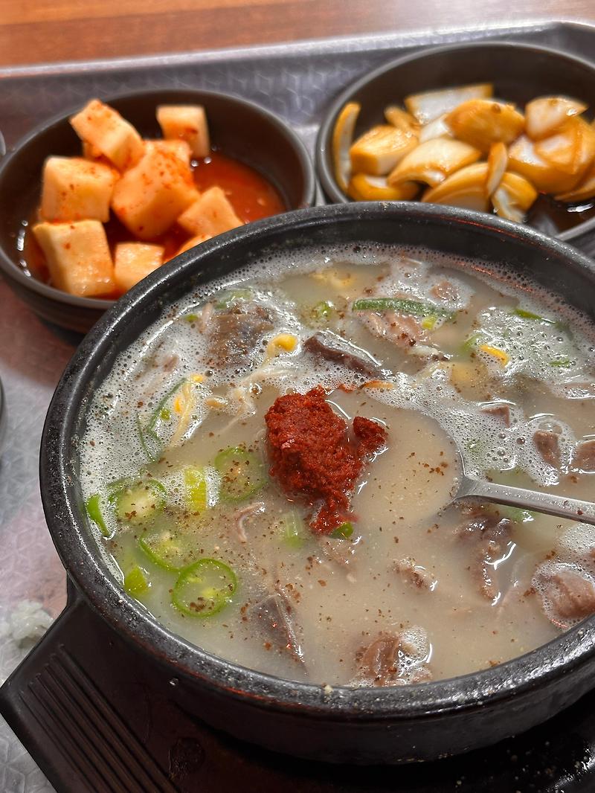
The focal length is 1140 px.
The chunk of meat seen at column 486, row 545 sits 312 mm from the camera.
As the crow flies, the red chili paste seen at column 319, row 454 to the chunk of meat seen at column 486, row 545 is 52 mm.
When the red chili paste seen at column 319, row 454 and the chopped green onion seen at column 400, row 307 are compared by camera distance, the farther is the chopped green onion.
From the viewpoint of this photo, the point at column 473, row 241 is 363 mm away.
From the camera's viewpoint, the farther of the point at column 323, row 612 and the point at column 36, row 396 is the point at column 36, row 396.
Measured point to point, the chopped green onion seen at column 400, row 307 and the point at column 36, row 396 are 163 mm apart.
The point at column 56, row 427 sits 315 mm from the camera.
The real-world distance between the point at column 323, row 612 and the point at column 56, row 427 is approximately 89 mm.
